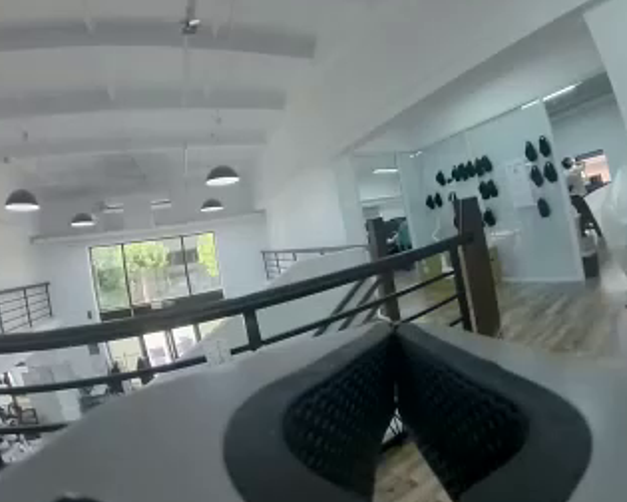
What's the 3D distance point (440,62) to point (279,154) in m? Roughly is fine. 4.1 m.
Who is nearer to the camera, point (279,154) or point (249,277)? Point (279,154).
Can you tell if point (241,226) is more than 9.9 m away from the camera? Write 1 for yes and 0 for no. 0
between point (556,178) and point (538,259) which is further from camera Point (538,259).
What's the depth to point (204,172) in m? Roughly is fine. 6.7 m.
Give the depth of point (440,62) relative to the camera. Give it in m. Roughly is fine. 1.8 m.
